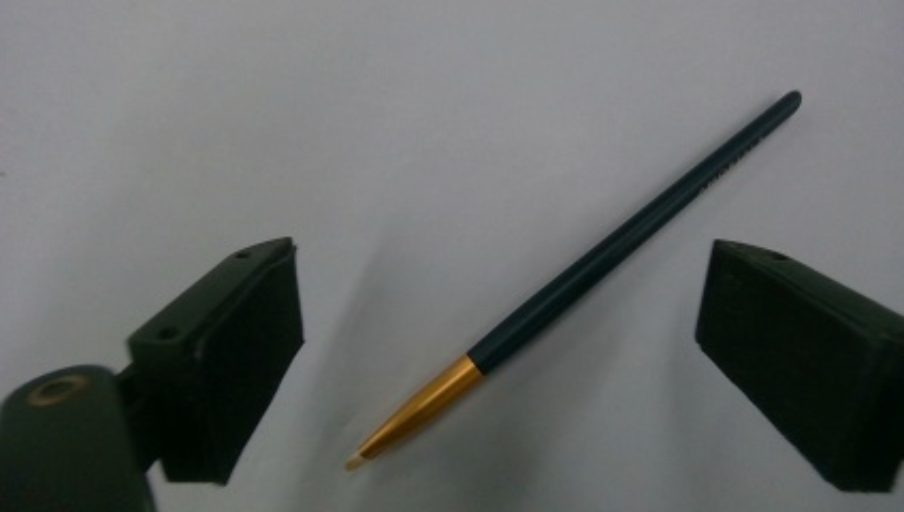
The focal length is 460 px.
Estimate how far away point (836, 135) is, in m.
0.12
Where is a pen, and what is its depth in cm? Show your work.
Position in the image: (595, 265)
Endpoints: (349, 466), (800, 99)
Size in pixels = √((800 − 349)² + (466 − 99)²) = 581 px
Physical size ≈ 15.1 cm
Depth = focal length × physical size / size in pixels = 460 × 15.1 / 581 = 12.0 cm
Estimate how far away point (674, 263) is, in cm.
12.1
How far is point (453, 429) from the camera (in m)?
0.12
